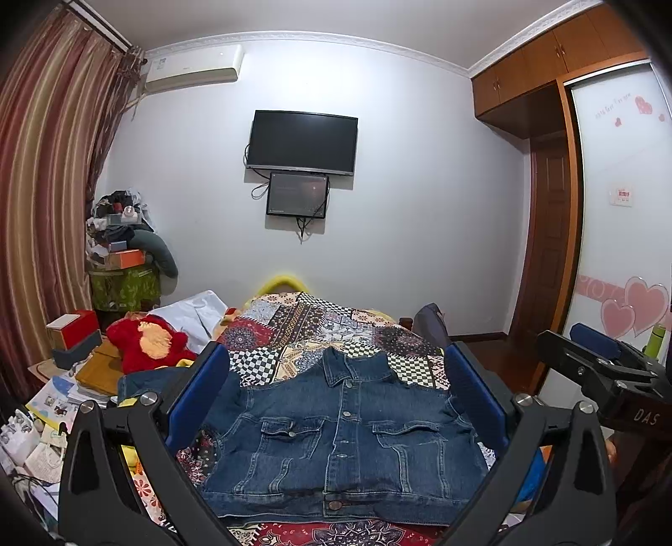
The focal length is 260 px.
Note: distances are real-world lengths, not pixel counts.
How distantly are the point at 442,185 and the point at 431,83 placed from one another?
3.127ft

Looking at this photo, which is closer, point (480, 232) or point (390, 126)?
point (390, 126)

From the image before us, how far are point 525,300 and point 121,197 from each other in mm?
3595

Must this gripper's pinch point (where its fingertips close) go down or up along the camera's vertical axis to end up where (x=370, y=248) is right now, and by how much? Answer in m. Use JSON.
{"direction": "up", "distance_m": 0.199}

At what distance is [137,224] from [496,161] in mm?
2994

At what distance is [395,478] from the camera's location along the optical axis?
24.0 centimetres

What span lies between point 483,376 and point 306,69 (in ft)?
7.241

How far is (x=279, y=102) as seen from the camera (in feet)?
5.244

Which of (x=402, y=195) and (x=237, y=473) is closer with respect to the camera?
(x=237, y=473)

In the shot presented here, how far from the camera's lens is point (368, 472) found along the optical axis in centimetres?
25.0

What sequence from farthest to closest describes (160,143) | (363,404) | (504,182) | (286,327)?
(504,182), (160,143), (286,327), (363,404)

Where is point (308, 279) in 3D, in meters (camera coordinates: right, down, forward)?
(-0.205, 0.070, 1.881)

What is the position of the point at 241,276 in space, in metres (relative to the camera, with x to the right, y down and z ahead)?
(-0.702, 0.043, 1.814)

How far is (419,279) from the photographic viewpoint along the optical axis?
6.516 feet

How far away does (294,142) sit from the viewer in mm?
1620

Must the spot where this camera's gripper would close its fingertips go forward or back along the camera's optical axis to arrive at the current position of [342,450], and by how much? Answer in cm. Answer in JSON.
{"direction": "forward", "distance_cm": 21.2}

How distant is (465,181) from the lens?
1.881m

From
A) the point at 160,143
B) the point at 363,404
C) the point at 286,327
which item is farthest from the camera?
the point at 160,143

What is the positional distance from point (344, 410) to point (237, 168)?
171.8 cm

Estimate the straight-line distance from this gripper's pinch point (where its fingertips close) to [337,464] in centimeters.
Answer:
26.4

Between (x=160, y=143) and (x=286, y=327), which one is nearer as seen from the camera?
(x=286, y=327)

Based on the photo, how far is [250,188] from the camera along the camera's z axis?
1.704 m

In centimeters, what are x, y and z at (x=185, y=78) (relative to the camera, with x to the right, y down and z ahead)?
(-121.8, -154.2, 136.6)

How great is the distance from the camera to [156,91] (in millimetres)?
1414

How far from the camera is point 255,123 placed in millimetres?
1559

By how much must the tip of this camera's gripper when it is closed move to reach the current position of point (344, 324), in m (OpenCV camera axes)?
(0.031, 0.182, 0.891)

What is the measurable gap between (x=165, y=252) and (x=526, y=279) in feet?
10.061
